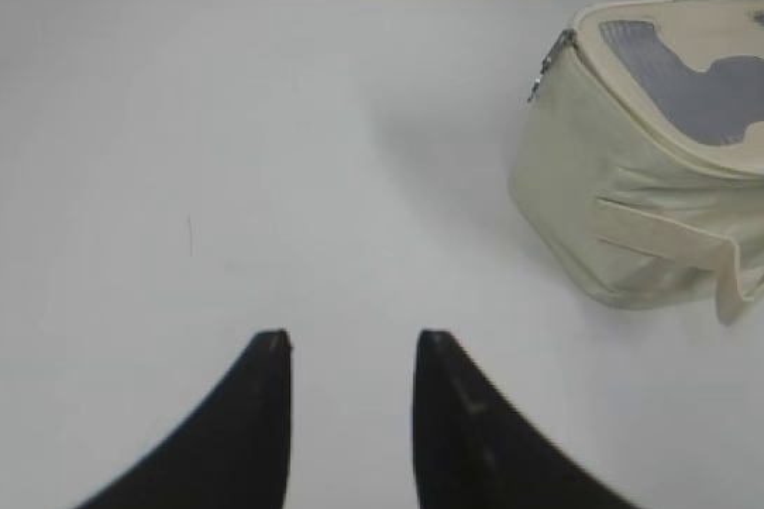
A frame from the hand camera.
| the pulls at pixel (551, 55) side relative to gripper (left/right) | Right. |
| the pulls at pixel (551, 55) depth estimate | 16.9 inches. |
